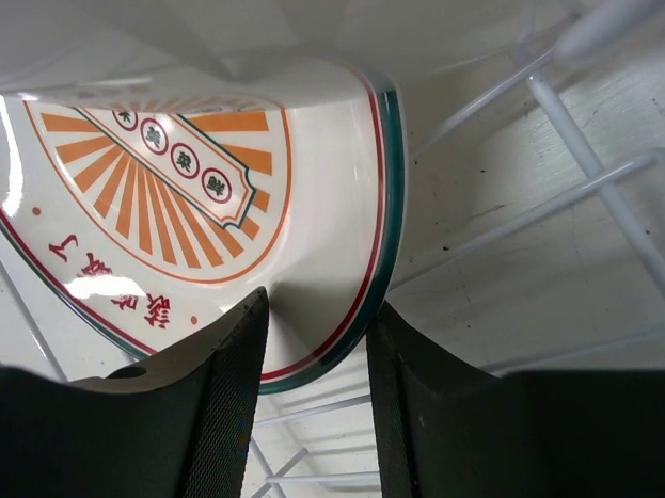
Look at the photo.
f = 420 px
which one is more distant point [394, 233] or point [433, 379] point [394, 233]
Point [515, 54] — depth? 10.8 centimeters
point [61, 315] further from lens than point [586, 294]
Return a boolean. true
